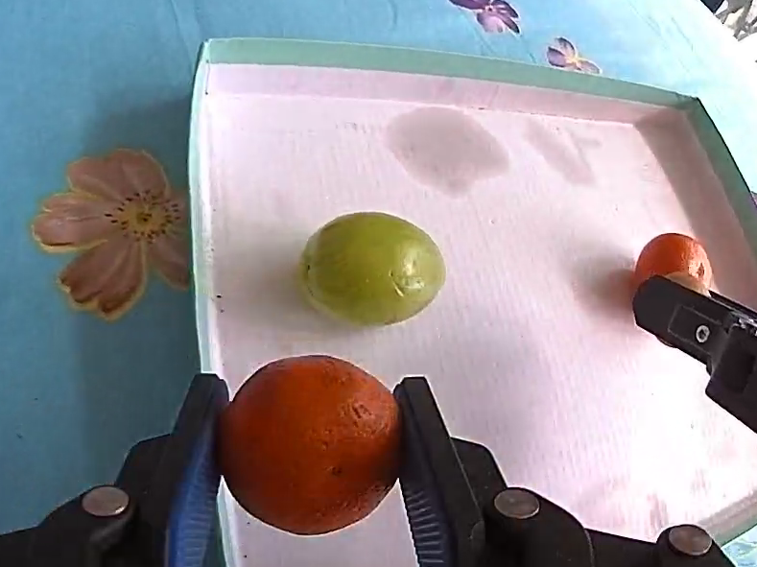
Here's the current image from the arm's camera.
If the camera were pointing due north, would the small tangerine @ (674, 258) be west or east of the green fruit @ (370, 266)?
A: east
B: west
A
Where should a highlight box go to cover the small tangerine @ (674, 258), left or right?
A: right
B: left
A
